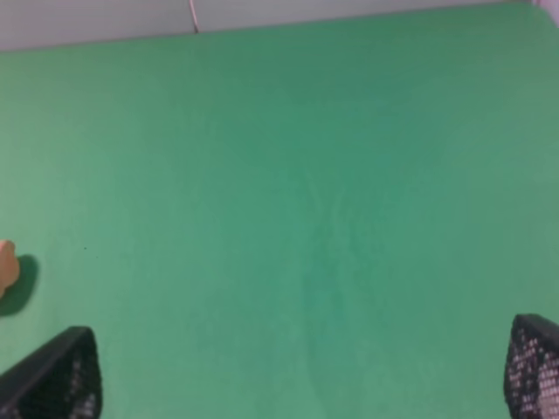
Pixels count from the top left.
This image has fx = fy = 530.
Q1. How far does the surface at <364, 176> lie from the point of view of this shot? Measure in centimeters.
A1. Close to 48.9 cm.

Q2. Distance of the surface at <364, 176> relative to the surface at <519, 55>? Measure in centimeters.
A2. roughly 25.3 cm

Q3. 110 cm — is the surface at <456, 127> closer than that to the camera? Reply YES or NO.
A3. YES.

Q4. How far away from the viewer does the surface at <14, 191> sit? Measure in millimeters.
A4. Somewhere near 496 mm.

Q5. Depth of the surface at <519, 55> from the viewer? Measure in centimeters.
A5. I'd estimate 59.0 cm.

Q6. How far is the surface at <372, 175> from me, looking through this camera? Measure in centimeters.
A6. Its depth is about 49.0 cm.

